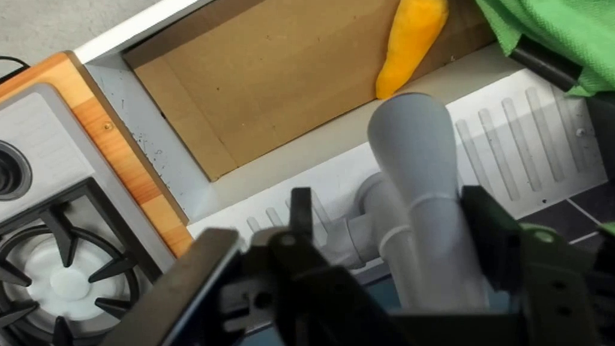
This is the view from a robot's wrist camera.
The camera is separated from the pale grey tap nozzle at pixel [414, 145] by 18 cm.
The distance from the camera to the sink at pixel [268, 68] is 41 cm.
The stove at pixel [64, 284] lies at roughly 36 cm from the camera.
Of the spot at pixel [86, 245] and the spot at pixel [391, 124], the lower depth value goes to the spot at pixel [391, 124].
